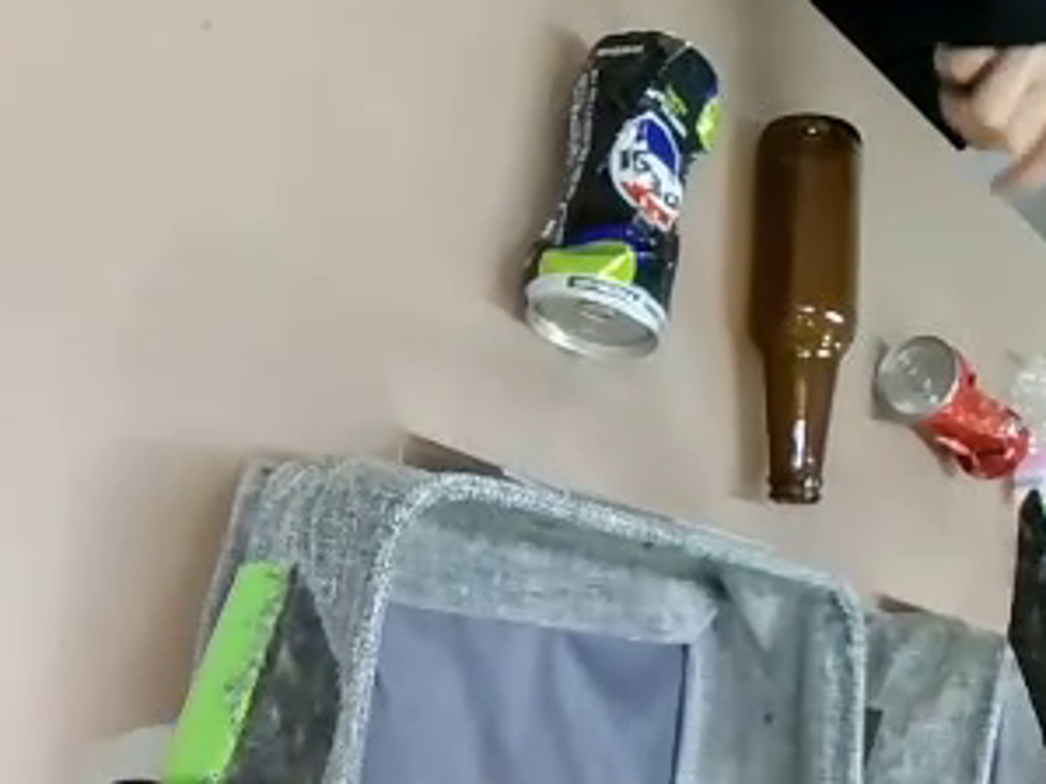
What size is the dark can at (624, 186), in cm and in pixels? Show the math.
True span ≈ 13.7 cm
Endpoints: (581, 351), (664, 33)
Apparent span = √((664 − 581)² + (351 − 33)²) = 329 px
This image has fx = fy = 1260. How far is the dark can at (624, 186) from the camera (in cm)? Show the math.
Distance = focal length × true span ÷ apparent span = 1260 × 13.7 ÷ 329 = 52.5 cm
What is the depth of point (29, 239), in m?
0.343
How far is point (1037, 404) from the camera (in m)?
0.910
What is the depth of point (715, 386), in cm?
60.0
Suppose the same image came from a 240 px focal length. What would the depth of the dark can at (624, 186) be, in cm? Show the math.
Distance = focal length × true span ÷ apparent span = 240 × 13.7 ÷ 329 = 10.0 cm
